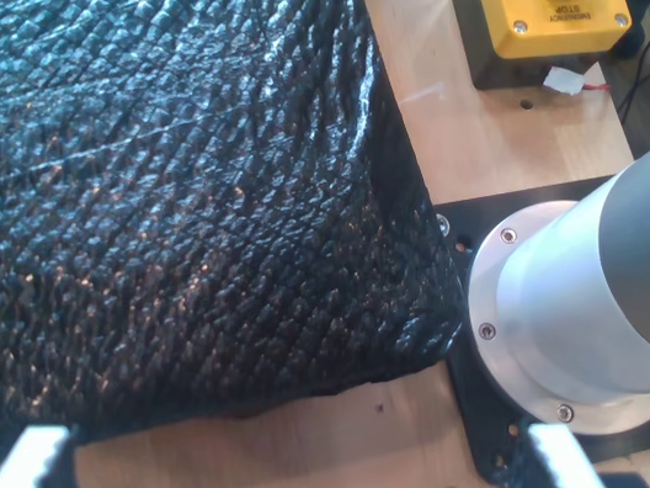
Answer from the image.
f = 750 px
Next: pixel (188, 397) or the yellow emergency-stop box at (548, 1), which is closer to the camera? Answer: Pixel (188, 397)
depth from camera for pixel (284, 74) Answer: Roughly 0.326 m
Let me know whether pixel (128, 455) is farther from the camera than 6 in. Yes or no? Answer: Yes
